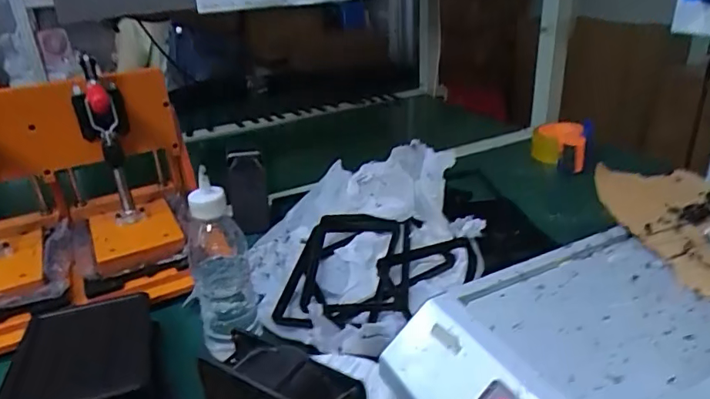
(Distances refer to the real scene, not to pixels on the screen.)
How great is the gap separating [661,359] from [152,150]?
2.203 feet

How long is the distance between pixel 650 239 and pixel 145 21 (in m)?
1.62

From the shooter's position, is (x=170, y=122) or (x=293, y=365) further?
(x=170, y=122)

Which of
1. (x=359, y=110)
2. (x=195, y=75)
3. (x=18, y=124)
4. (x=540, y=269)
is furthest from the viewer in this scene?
(x=195, y=75)

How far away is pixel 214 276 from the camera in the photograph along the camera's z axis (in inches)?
20.10

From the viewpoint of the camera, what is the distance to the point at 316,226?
2.246 ft

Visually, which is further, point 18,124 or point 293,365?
point 18,124

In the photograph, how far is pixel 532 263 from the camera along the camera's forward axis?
1.427 feet

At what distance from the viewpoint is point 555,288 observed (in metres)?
0.40

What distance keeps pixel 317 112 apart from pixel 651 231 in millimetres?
1005

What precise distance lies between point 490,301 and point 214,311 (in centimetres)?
26.6

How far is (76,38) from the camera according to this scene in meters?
2.42

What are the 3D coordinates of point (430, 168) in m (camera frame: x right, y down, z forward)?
(0.088, -0.037, 0.594)

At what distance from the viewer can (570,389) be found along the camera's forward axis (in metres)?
0.32

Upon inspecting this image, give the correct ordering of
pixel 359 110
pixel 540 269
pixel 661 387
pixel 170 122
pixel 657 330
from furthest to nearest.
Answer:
1. pixel 359 110
2. pixel 170 122
3. pixel 540 269
4. pixel 657 330
5. pixel 661 387

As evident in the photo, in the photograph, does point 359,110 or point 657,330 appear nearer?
point 657,330

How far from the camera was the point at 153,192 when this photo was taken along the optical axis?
0.77 m

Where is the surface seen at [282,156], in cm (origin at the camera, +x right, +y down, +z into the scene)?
(-18.5, -10.8, 128.5)

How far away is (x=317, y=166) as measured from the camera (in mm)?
1246

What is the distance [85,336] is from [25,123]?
28.4 cm

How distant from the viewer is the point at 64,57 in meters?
2.42

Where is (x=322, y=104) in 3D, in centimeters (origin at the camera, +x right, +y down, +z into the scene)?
(-8.7, -25.4, 135.3)

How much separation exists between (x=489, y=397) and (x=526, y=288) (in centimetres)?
11.1
